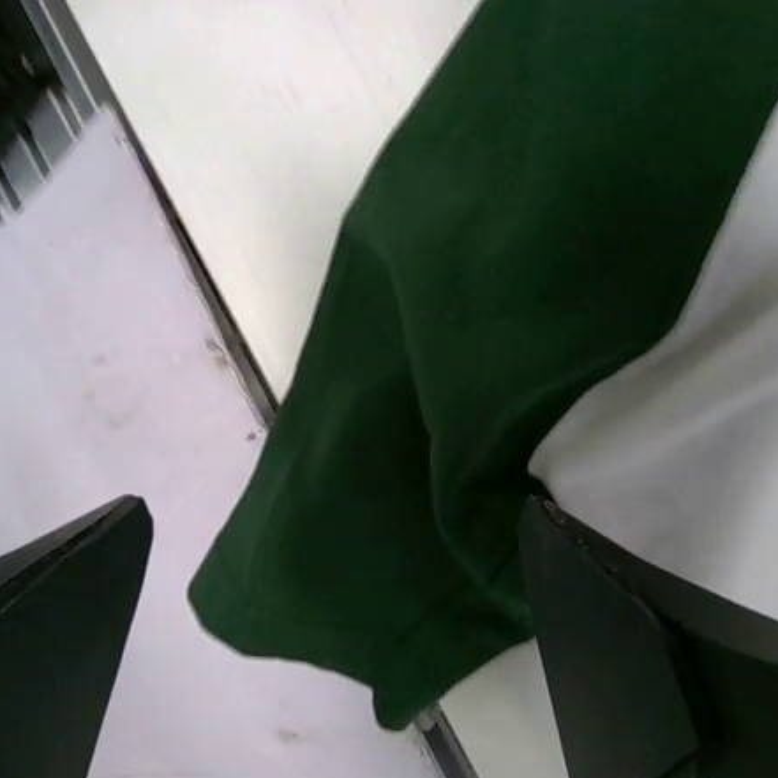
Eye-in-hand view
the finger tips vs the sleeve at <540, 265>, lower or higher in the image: lower
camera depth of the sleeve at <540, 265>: 15.5 cm
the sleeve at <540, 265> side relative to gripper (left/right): right
